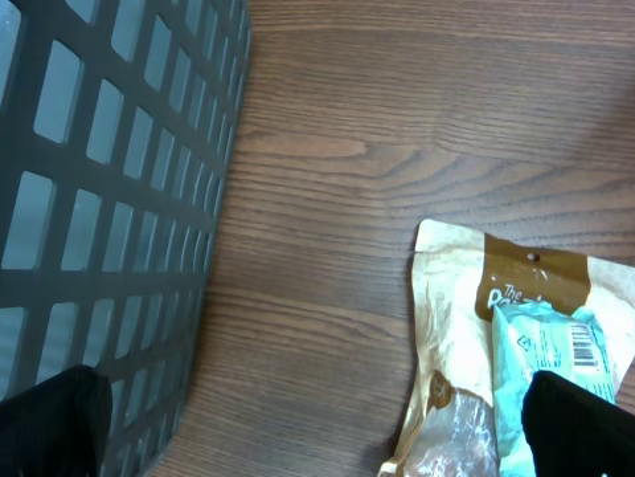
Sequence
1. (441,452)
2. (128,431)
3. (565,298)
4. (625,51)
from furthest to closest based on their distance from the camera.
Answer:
(625,51) → (565,298) → (441,452) → (128,431)

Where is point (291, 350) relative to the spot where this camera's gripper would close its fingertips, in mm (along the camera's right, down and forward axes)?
(-16, 47, 215)

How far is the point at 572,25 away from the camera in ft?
1.010

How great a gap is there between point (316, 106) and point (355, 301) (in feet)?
0.486

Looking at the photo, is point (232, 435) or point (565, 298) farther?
point (232, 435)

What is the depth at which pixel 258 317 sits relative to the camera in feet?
1.035

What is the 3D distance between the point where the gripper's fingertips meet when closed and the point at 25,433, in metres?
0.052

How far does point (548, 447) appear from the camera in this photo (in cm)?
8.8

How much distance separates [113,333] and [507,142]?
0.905ft

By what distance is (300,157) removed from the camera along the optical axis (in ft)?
1.060

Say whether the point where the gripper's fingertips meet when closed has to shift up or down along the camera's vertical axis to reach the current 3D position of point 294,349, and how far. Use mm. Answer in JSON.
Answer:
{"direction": "down", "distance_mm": 46}

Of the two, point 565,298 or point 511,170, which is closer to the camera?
point 565,298

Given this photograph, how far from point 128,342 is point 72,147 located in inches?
3.72

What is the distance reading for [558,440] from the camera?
8.4 centimetres

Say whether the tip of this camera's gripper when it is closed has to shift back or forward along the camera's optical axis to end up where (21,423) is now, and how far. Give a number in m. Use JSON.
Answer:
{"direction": "back", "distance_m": 0.025}

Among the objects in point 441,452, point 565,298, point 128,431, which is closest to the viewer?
point 128,431

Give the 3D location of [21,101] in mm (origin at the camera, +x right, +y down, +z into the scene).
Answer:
(-71, -33, 100)

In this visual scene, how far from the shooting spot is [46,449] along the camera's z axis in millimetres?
78

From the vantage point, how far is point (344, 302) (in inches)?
12.15

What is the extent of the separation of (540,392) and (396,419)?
0.740 ft

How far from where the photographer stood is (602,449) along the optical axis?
72 millimetres

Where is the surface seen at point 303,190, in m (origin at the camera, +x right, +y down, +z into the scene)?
(-0.010, -0.036, 0.320)

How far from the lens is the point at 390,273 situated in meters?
0.306

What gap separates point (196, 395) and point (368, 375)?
0.420 feet

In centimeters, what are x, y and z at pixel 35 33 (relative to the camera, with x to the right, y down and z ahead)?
(-6.8, -4.9, 10.1)

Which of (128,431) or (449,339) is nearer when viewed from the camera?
(128,431)

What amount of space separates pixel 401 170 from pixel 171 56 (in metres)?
0.185
